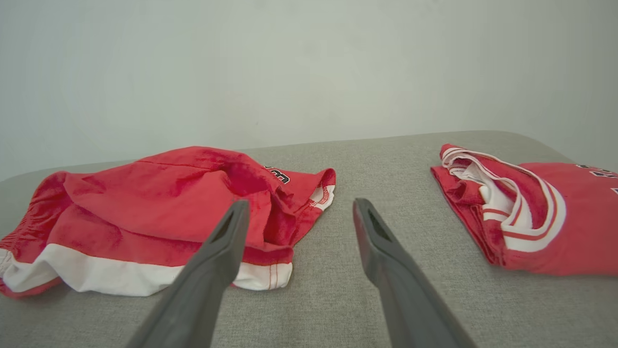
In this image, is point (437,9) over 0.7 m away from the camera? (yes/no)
No
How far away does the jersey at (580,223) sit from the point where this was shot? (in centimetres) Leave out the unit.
19.6
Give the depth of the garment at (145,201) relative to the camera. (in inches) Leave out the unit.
9.8
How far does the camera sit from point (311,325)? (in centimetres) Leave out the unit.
17.3
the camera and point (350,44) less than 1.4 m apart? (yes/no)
Yes
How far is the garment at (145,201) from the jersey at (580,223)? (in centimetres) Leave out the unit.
37.9
